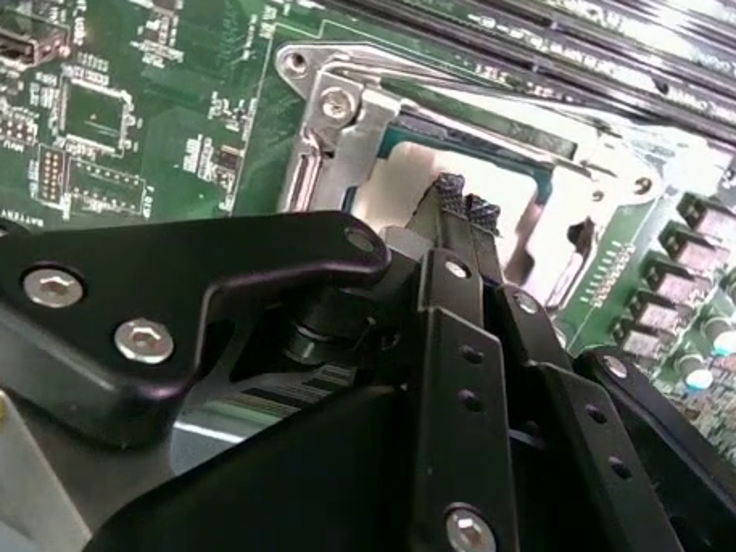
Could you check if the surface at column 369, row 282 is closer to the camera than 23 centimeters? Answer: yes
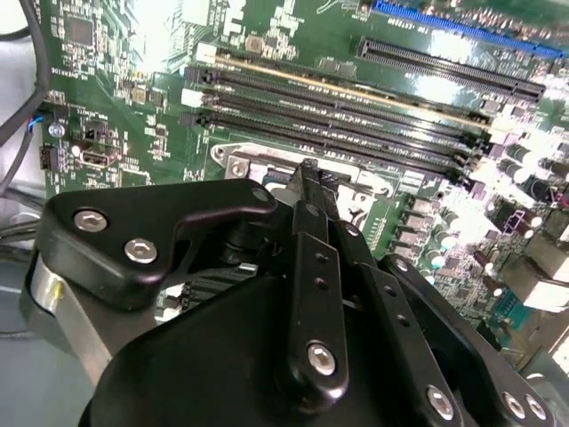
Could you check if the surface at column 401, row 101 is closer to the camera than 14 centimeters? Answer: no
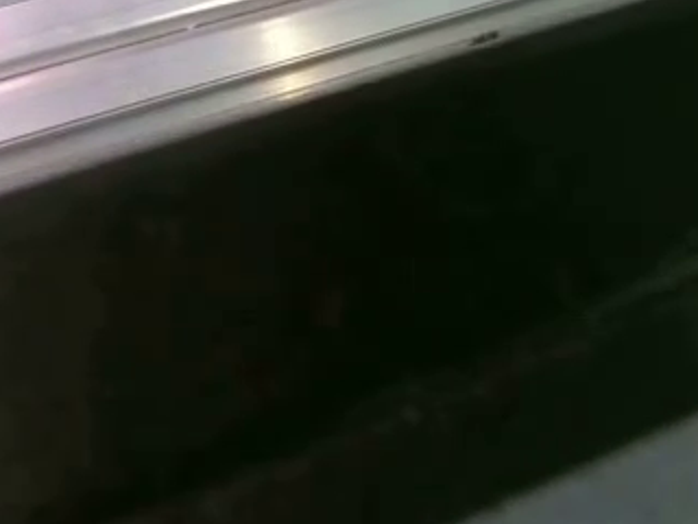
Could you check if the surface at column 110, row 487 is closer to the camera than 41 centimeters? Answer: yes
